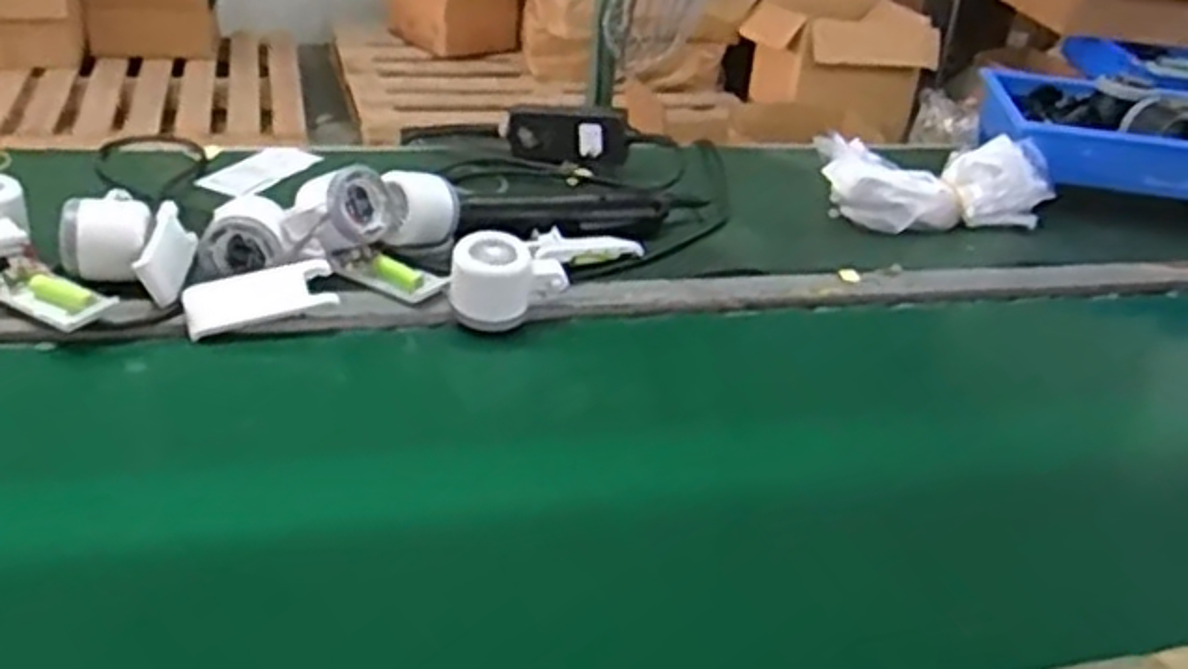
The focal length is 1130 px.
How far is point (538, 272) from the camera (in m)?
0.85
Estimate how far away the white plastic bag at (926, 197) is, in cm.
108.0
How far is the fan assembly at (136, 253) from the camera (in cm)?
82.4
